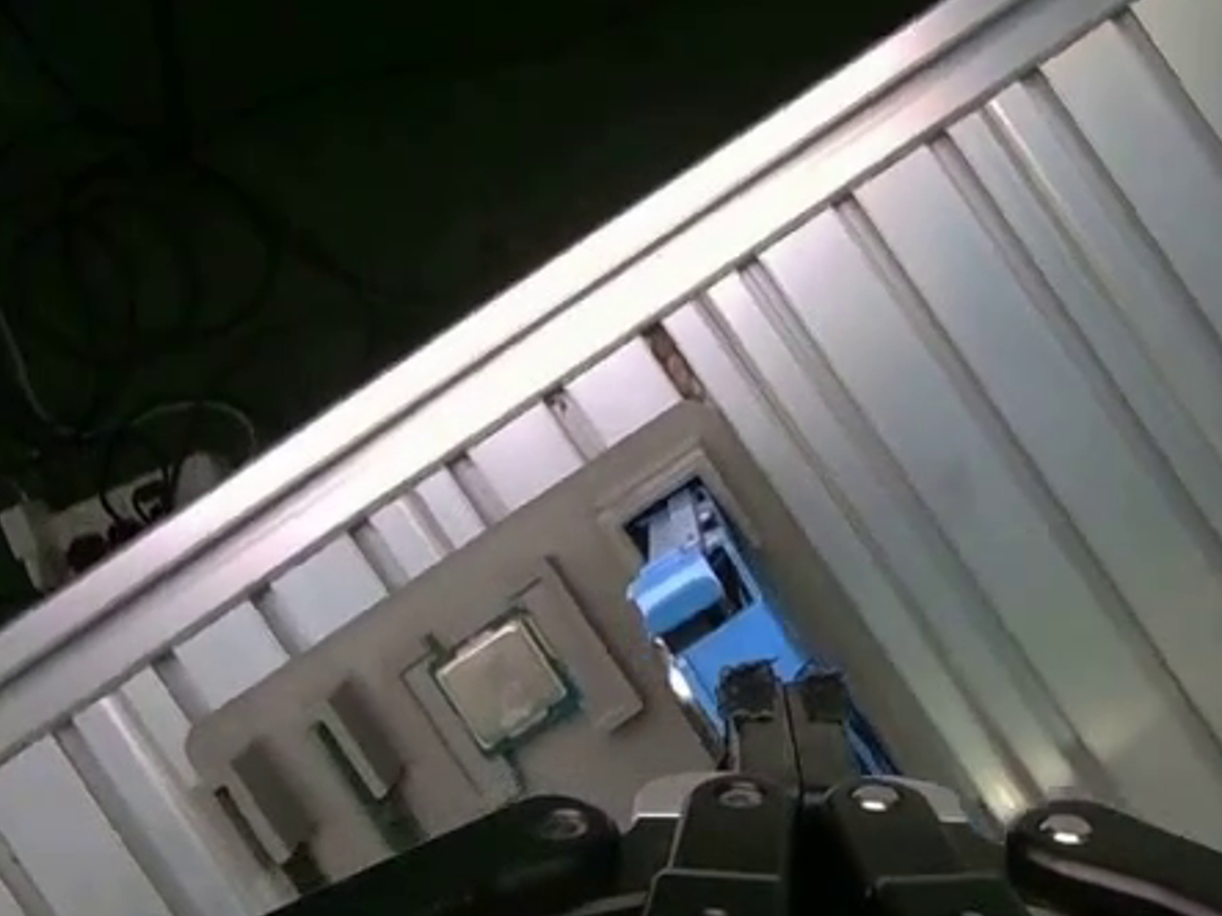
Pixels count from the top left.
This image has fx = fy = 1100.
If the arm drove the camera straight at either of the disk or the processor chip at (506, 682) at the same speed, which would leave more time to stop before impact? Answer in JSON. -> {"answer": "the processor chip"}
If an editor dragged the two together until they overlapped, respecting occlusion by depth, which of the processor chip at (506, 682) or the disk would get covered? Answer in JSON. -> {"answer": "the processor chip"}
